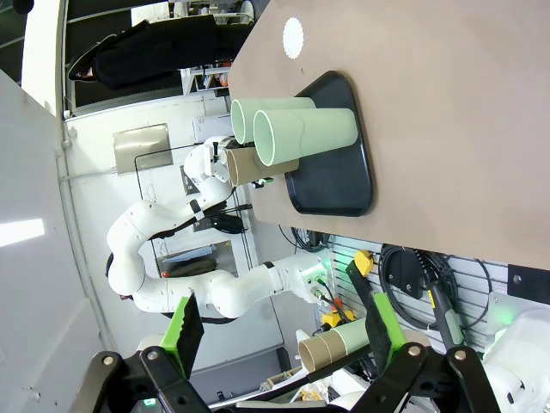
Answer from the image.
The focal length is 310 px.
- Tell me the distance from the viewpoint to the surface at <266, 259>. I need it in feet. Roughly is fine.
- around 14 ft
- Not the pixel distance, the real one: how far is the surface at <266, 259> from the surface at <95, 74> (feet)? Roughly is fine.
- around 10 ft
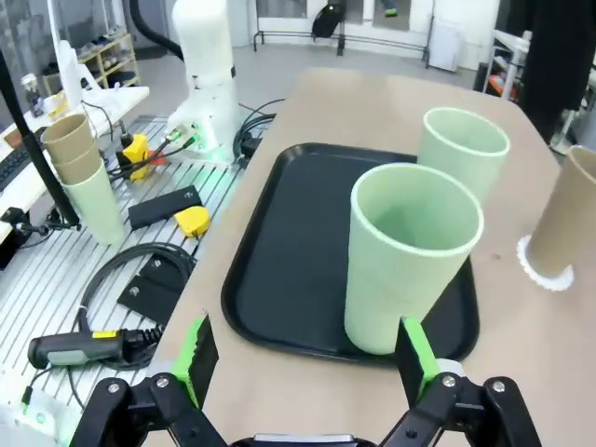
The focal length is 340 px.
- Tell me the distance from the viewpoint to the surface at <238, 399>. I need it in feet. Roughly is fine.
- around 1 ft
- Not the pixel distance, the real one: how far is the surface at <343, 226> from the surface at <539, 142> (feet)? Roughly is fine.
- around 2 ft
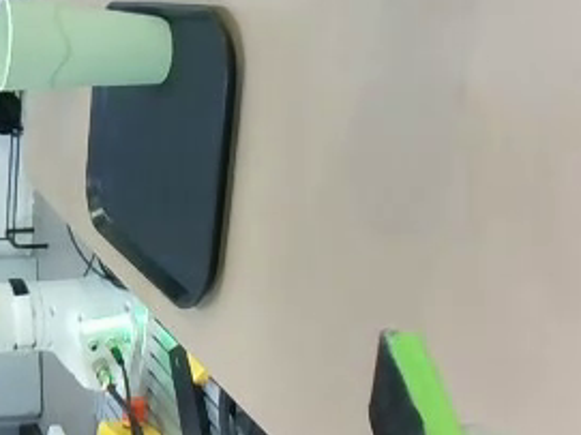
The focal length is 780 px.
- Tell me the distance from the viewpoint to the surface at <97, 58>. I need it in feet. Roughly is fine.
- around 2 ft
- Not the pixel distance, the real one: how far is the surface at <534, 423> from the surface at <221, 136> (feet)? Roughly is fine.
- around 1 ft
